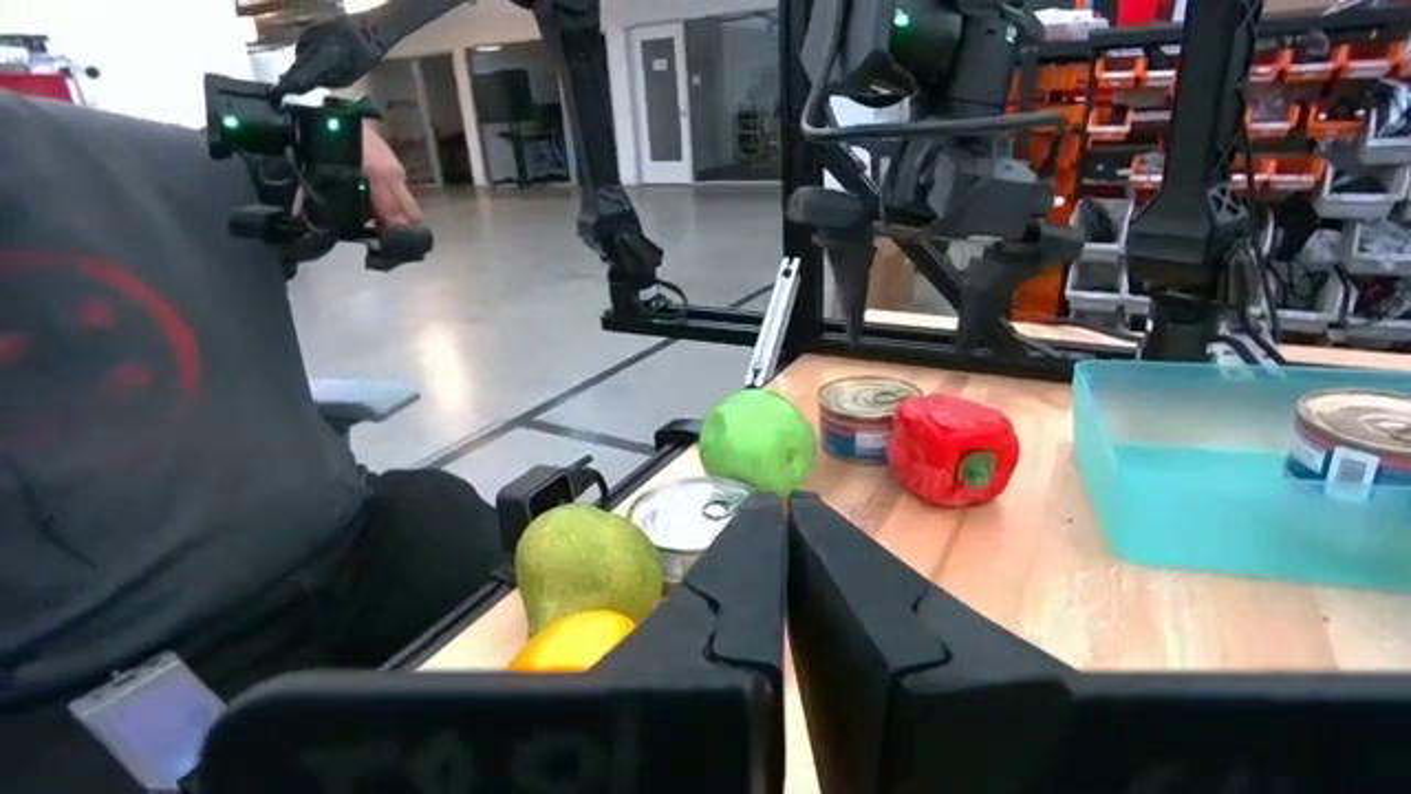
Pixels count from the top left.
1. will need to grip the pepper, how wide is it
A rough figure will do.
3 inches
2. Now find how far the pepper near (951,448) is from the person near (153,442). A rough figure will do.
22 inches
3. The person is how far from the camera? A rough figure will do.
20 inches
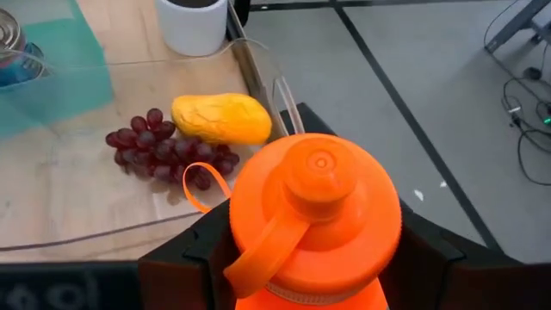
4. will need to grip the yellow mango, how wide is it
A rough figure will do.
2 inches
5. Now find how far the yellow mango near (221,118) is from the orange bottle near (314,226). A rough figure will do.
9 inches
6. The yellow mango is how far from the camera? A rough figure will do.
11 inches
